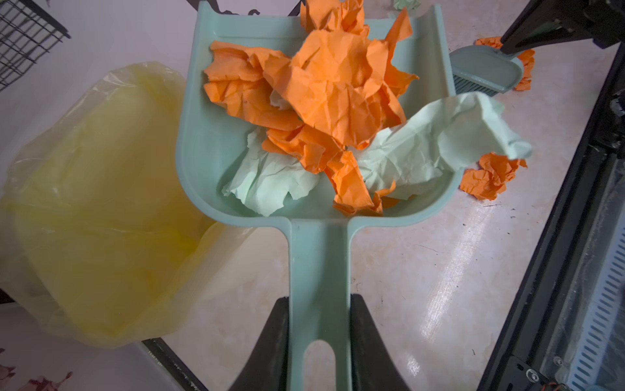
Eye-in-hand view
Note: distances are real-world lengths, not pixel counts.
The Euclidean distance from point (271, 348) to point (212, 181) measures 8 centimetres.
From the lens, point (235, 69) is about 12 centimetres away.
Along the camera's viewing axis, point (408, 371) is 37 centimetres out.
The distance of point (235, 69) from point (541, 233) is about 56 centimetres.
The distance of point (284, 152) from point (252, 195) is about 3 centimetres.
